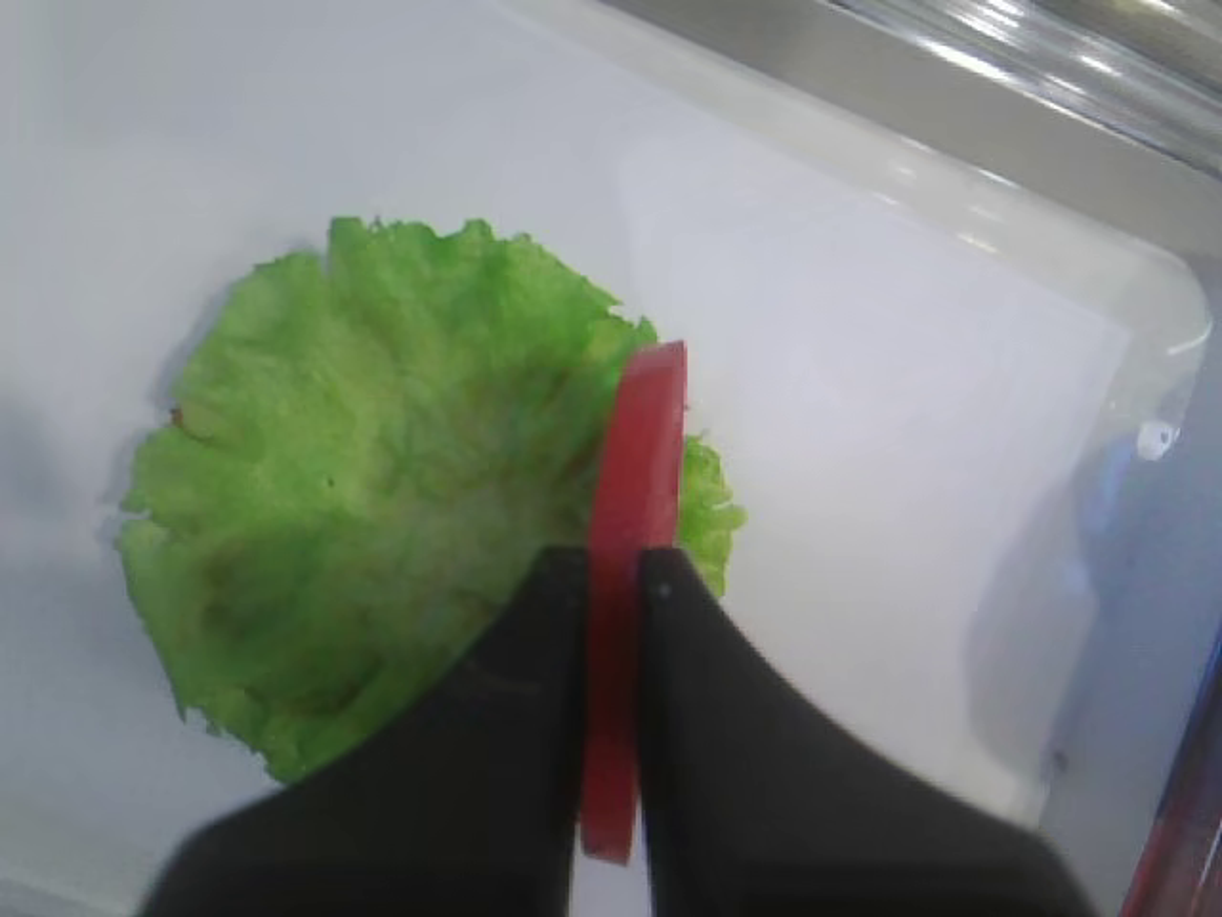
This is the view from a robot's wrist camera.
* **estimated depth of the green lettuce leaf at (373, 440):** 0.189 meters.
